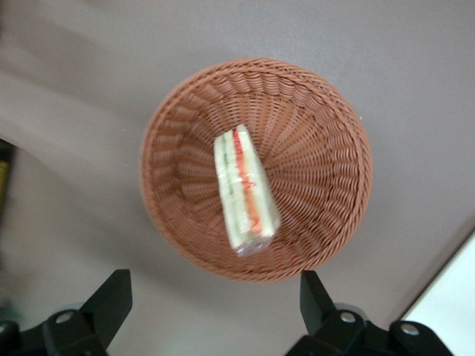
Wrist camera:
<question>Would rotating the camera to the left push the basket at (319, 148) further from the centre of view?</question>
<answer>Yes</answer>
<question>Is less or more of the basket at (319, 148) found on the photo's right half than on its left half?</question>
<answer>More</answer>
